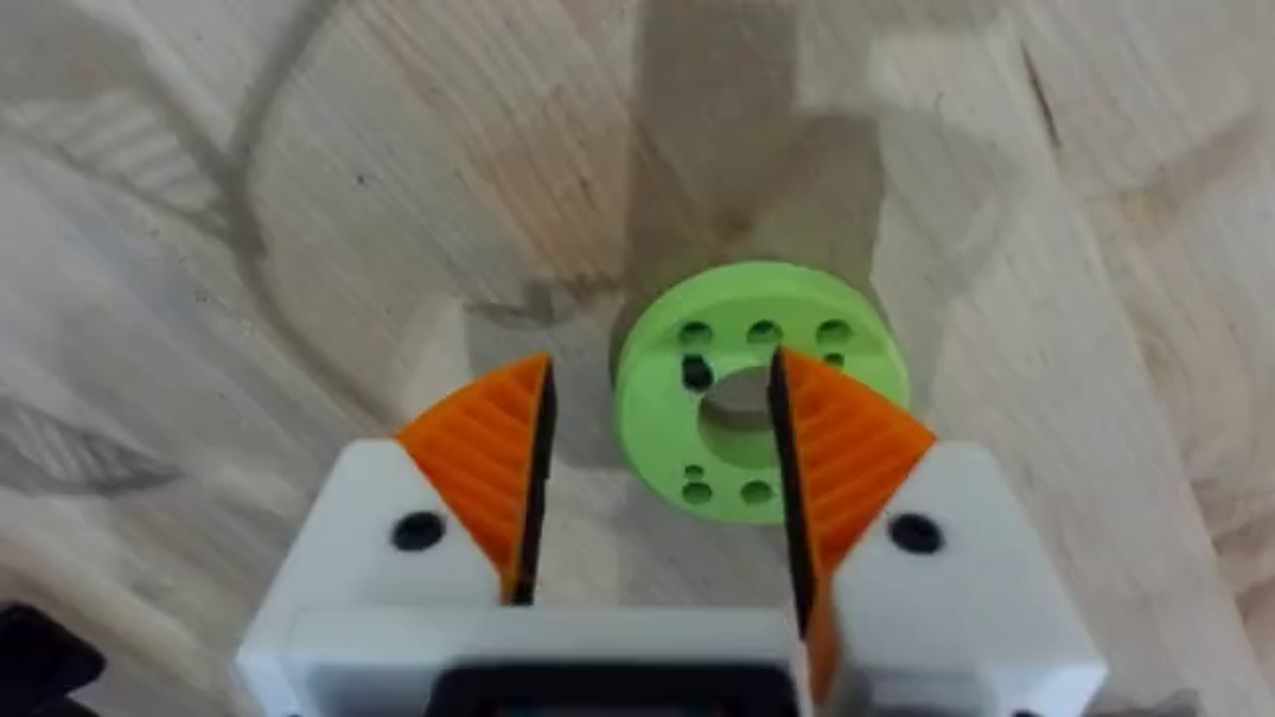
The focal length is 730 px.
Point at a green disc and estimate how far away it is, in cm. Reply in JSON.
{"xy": [750, 307], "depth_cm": 19.9}
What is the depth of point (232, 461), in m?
0.256
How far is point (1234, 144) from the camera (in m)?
0.195
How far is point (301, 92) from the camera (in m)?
0.193
